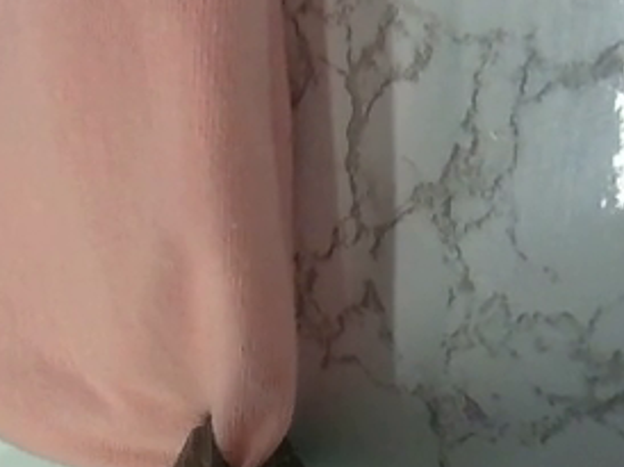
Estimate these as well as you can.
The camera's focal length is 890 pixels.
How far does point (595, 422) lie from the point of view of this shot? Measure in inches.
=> 4.2in
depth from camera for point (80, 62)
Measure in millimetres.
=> 135mm
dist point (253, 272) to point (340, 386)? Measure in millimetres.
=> 23mm
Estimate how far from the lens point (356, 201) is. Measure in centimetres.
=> 12.1cm
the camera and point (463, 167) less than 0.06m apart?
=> No
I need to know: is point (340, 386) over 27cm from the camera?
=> No
